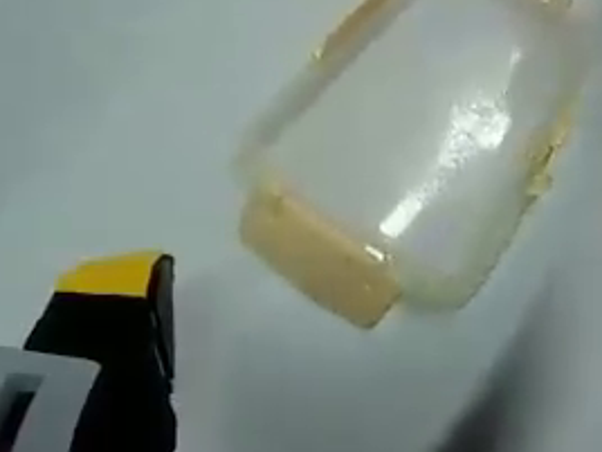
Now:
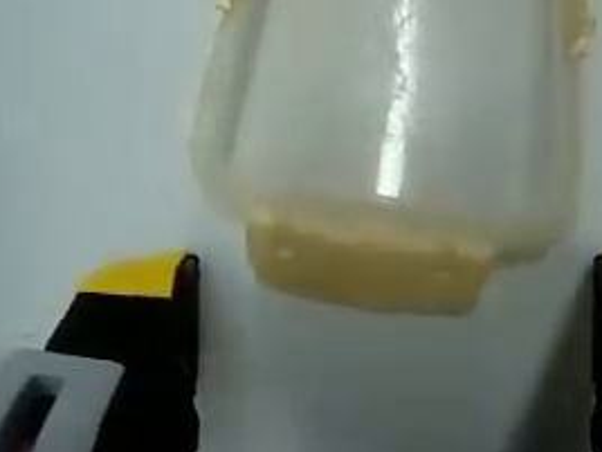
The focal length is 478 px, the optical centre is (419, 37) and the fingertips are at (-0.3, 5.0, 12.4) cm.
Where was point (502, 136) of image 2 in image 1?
[459, 221]
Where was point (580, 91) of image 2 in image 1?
[524, 220]
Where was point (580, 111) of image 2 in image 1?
[518, 232]
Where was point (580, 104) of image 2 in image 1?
[520, 228]
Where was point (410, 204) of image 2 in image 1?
[377, 233]
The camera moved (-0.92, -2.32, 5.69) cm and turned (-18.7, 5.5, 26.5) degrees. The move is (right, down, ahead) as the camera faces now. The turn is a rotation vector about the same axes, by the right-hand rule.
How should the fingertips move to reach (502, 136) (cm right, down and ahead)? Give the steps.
Match in image 1: (459, 221)
Lens distortion: too large to triangulate
Depth ~ 13.6 cm
Right of the camera = (x - centre x) * depth / focal length = (502 - 419) * 13.6 / 478 = 2.4 cm
Down from the camera = (y - centre y) * depth / focal length = (136 - 37) * 13.6 / 478 = 2.8 cm
Offset = (right, down, depth) - fingertips = (2.4, 2.8, 13.6) - (-0.3, 5.0, 12.4) = (2.7, -2.2, 1.2) cm
Would closing now pinch that exact spot? no
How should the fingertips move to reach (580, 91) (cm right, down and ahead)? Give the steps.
Match in image 1: (524, 220)
Lens distortion: too large to triangulate
Depth ~ 14.2 cm
Right of the camera ~ 5.0 cm
Down from the camera ~ 1.7 cm
Offset = (right, down, depth) - fingertips = (5.0, 1.7, 14.2) - (-0.3, 5.0, 12.4) = (5.3, -3.3, 1.8) cm
Would closing now pinch that exact spot? no
